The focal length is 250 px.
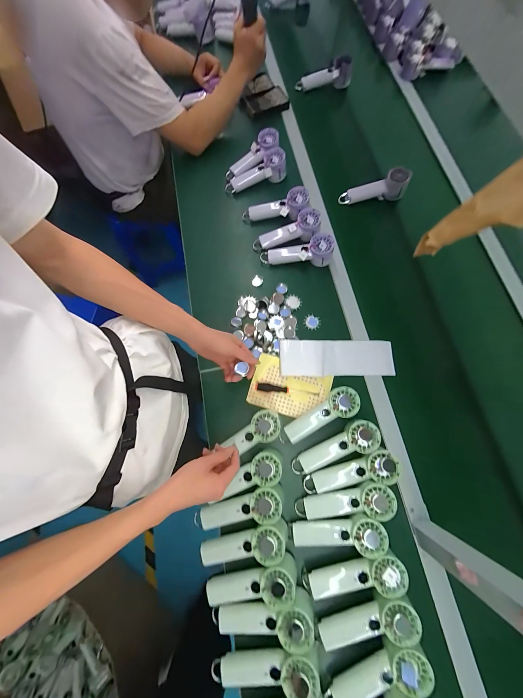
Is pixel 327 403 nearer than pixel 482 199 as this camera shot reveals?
No

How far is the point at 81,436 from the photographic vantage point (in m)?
0.272

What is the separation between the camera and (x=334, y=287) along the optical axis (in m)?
0.712

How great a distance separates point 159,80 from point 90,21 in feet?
0.510

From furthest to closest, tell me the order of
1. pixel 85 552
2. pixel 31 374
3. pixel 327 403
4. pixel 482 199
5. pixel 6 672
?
pixel 6 672 → pixel 327 403 → pixel 85 552 → pixel 31 374 → pixel 482 199

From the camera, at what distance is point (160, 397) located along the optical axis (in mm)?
409

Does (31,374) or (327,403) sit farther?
(327,403)

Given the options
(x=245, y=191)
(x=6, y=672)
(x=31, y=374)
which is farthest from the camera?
(x=6, y=672)

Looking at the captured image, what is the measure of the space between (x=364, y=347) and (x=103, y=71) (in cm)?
95.2

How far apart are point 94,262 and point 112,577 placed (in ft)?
4.321

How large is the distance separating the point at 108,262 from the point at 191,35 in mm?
1122

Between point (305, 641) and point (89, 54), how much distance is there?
4.288ft

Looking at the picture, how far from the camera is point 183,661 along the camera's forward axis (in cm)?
76.5

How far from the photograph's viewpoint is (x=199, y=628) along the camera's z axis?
0.844m

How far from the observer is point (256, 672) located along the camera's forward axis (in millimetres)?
443

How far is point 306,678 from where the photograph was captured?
16.23 inches

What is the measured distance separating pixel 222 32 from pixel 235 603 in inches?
79.67

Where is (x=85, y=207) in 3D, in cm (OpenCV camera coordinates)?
(-75.7, -60.7, 106.6)

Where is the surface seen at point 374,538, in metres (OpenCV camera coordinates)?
(0.212, 0.357, 0.465)

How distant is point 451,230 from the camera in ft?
0.609

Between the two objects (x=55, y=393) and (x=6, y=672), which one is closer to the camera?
(x=55, y=393)

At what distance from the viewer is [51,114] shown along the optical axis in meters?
0.737

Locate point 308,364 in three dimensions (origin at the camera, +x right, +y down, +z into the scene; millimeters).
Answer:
(123, 40, 649)
